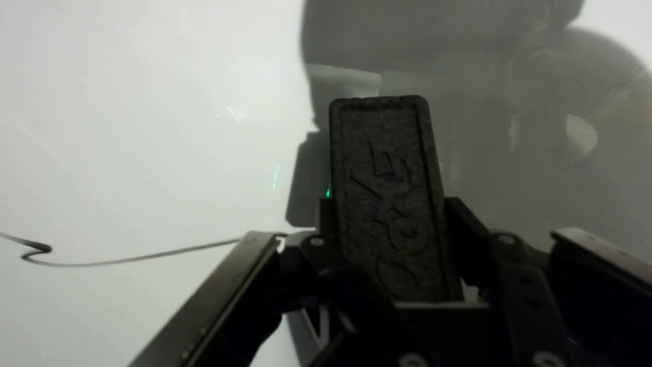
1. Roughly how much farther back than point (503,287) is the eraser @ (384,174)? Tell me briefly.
It's 7.5 cm farther away.
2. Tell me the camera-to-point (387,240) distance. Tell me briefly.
About 16.0 cm from the camera.
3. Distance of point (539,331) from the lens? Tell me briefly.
Point (539,331) sits about 7.8 cm away.
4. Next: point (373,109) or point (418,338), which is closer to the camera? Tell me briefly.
Point (418,338), it seems.
